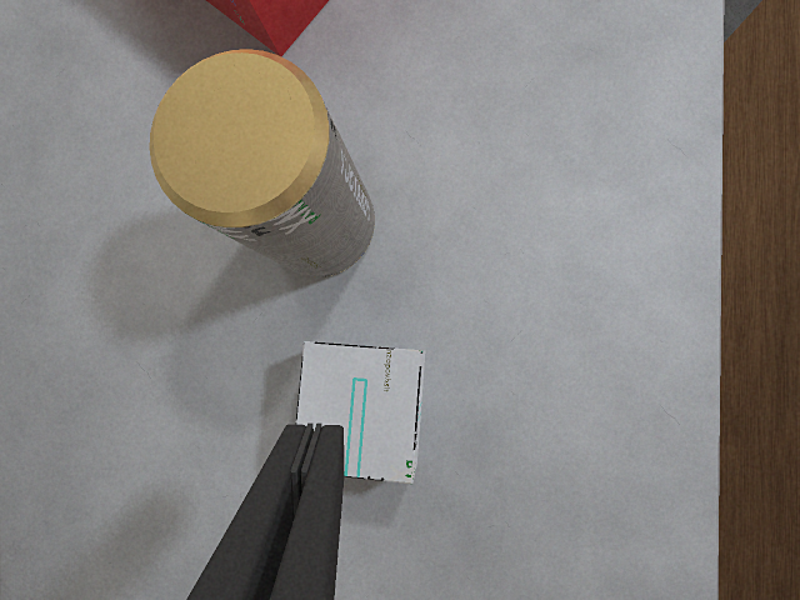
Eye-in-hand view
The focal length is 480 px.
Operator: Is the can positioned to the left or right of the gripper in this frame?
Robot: left
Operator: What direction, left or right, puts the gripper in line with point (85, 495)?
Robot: left
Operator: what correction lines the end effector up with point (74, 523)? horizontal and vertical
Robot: left by 16.7 cm, then down by 12.2 cm
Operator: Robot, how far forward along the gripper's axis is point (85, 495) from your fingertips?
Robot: around 11.9 cm
